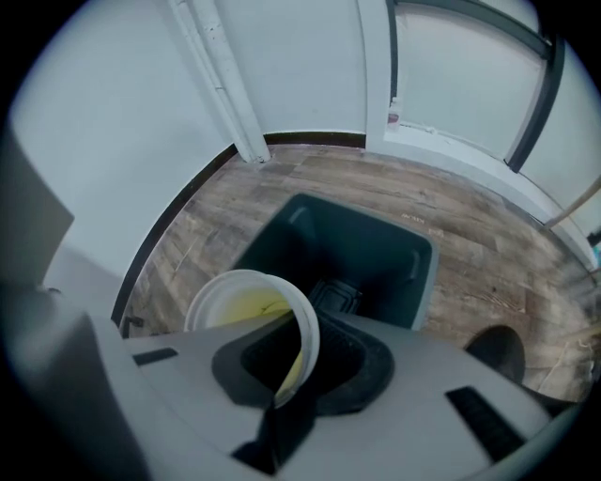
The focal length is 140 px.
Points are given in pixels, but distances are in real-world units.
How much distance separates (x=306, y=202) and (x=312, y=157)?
683mm

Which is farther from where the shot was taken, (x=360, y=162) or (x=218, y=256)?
(x=360, y=162)

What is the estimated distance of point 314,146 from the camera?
803mm

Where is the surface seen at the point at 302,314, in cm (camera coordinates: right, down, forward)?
(-0.2, 5.1, 8.8)

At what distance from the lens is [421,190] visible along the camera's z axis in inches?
18.63

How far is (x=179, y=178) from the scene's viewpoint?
74.2cm

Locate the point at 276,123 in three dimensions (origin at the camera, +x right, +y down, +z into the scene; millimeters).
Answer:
(-197, -757, 776)

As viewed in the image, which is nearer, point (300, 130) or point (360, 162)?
point (360, 162)

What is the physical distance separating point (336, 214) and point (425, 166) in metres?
0.74

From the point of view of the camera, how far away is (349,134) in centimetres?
65.2

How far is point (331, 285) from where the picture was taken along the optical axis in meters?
0.35

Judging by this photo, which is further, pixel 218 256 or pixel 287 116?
pixel 287 116

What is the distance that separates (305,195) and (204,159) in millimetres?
1143

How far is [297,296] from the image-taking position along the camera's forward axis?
0.09 metres

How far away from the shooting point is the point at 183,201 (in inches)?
32.02

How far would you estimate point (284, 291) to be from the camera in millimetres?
95

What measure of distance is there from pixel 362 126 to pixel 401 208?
0.49 meters

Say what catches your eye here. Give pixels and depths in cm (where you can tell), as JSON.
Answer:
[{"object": "wall", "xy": [122, 112]}, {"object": "trash bin", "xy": [425, 273], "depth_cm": 10.0}, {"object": "paper cup", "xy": [247, 305]}]
